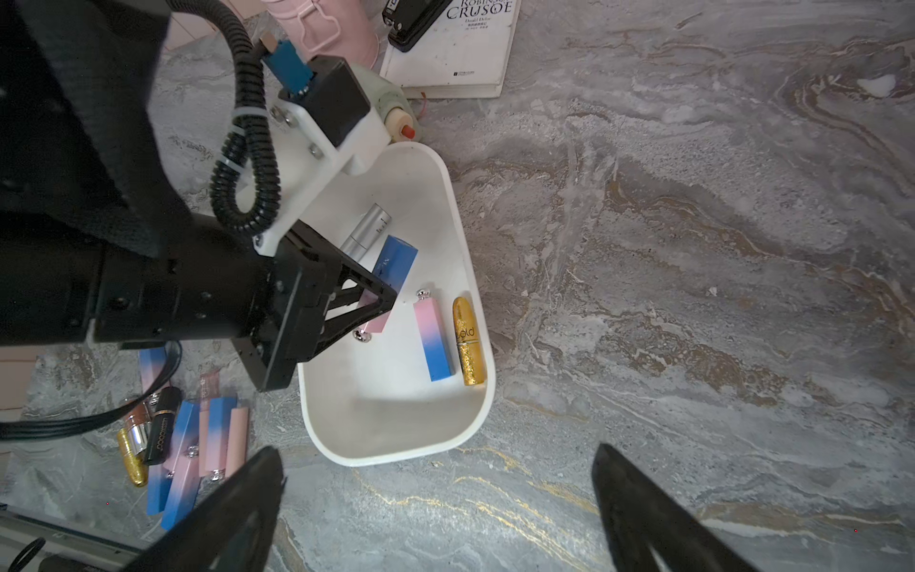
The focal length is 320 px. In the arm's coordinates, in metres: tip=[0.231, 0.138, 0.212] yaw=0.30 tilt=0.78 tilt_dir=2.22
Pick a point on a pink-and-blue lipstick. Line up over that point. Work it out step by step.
Pink-and-blue lipstick: pixel (393, 267)
Spot straight below the gripper: (517, 406)
Error right in the picture ≈ -0.090 m
Error up in the picture ≈ 0.106 m
Picture right, in the arm's axes = (cos(yaw), sin(yaw)) = (cos(0.30), sin(0.30)) = (0.955, 0.296)
Picture up, in the arm's axes = (-sin(yaw), cos(yaw)) = (-0.296, 0.955)
Move = error right * picture right + error up * picture up = -0.090 * (0.955, 0.296) + 0.106 * (-0.296, 0.955) = (-0.117, 0.075) m
New position = tip + move = (0.231, 0.138) + (-0.117, 0.075) = (0.114, 0.213) m
Length of the move = sqrt((-0.117)^2 + 0.075^2) = 0.139 m
Lined up to begin with (within 0.02 m)? 0.139 >= 0.02, so no
